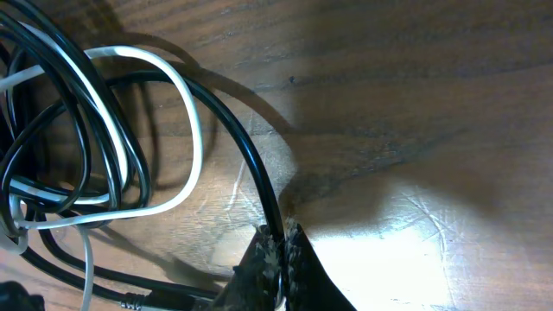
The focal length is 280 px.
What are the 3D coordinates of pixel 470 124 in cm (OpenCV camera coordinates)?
(5.1, -0.8, 7.3)

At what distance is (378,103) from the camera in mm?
78

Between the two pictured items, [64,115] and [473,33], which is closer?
[473,33]

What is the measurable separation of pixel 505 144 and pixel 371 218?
4.1 centimetres

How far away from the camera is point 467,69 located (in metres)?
0.07

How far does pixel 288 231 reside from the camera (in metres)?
0.09

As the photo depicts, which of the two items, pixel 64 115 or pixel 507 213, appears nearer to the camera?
pixel 507 213

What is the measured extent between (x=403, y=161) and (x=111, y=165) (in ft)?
0.31

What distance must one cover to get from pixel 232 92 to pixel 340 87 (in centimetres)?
3.5

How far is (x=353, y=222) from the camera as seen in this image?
9.3 centimetres

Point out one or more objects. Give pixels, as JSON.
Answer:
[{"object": "black cable", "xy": [257, 173]}, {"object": "white cable", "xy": [139, 53]}]

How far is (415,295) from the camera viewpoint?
3.74 inches

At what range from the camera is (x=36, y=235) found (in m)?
0.16

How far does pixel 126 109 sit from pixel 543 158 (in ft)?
0.43

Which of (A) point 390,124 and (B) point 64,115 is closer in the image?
(A) point 390,124

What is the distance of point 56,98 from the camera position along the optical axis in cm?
11.4

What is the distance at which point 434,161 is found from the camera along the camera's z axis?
79 millimetres

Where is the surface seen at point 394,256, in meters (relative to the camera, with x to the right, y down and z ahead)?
(0.040, 0.034, 0.093)
